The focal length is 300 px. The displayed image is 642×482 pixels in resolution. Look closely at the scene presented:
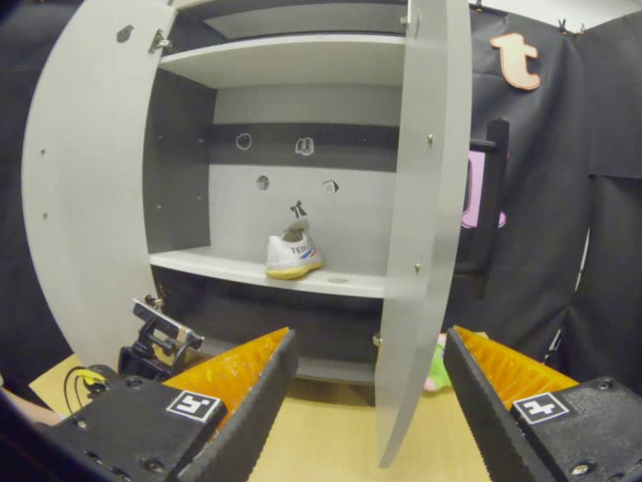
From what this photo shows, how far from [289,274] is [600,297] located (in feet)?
3.437

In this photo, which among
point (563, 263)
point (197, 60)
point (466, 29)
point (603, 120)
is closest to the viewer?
point (466, 29)

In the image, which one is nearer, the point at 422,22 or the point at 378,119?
the point at 422,22

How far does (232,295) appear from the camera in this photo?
80.1 centimetres

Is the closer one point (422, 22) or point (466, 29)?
point (466, 29)

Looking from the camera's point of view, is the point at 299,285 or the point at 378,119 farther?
the point at 378,119

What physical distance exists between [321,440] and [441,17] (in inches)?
26.95

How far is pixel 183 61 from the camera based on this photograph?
0.409 metres

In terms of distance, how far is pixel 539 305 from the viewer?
881 mm

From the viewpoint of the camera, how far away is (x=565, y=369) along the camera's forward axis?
800mm

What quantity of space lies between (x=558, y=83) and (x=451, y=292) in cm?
96.1

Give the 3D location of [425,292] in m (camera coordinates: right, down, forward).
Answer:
(0.066, 0.039, 0.180)

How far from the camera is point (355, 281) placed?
52.6 cm

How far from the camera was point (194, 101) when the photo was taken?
58.1 cm

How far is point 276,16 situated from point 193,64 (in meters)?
0.231

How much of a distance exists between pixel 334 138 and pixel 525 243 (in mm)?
755

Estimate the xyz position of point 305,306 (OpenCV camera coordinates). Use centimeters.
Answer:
(-4.3, 19.6, 76.4)

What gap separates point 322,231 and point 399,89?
0.439 m

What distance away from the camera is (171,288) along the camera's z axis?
0.601 m

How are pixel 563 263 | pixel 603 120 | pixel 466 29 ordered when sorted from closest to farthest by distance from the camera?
pixel 466 29 → pixel 603 120 → pixel 563 263

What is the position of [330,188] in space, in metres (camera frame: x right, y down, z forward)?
(0.022, -0.142, 0.698)

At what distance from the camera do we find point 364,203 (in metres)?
0.691

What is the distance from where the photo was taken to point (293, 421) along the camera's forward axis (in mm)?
488
